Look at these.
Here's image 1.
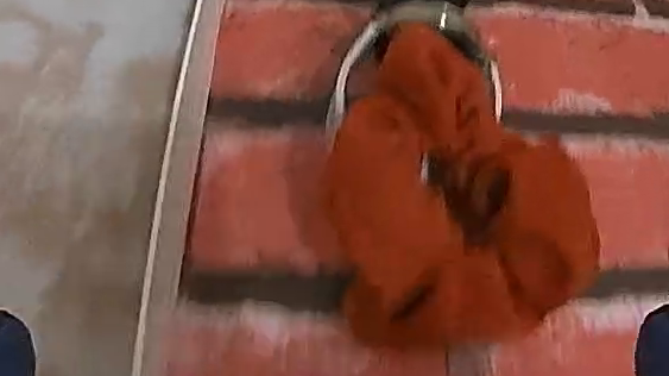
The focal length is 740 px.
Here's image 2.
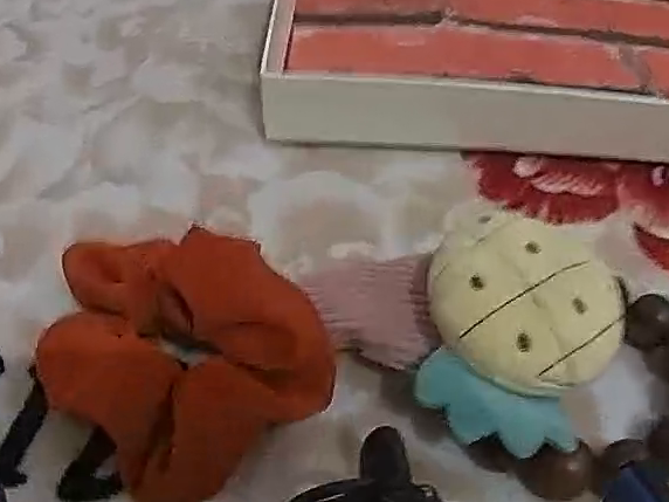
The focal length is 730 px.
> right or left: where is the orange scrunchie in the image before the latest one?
right
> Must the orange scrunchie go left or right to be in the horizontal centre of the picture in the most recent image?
right
